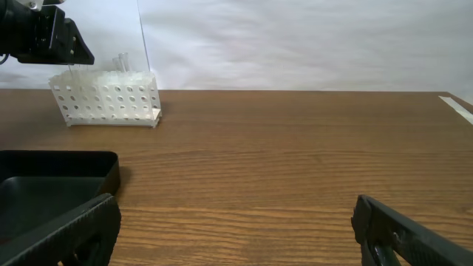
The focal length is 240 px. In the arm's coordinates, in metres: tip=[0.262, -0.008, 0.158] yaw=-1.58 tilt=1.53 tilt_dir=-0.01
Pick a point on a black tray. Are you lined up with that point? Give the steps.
Black tray: pixel (52, 180)
Where the gripper would land if lowered straight down: below the picture
Error right in the picture ≈ -0.265 m
Error up in the picture ≈ 0.188 m
Picture right, in the arm's axes = (cos(yaw), sin(yaw)) = (cos(-1.58), sin(-1.58)) = (-0.009, -1.000)
Picture up, in the arm's axes = (-sin(yaw), cos(yaw)) = (1.000, -0.009)
Move = error right × picture right + error up × picture up = -0.265 × (-0.009, -1.000) + 0.188 × (1.000, -0.009) = (0.190, 0.263) m
Goal = tip + move = (0.262, -0.008) + (0.190, 0.263) = (0.452, 0.255) m
Length of the move = √(0.190² + 0.263²) = 0.324 m
Lined up (within 0.02 m)? 0.324 ≥ 0.02, so no
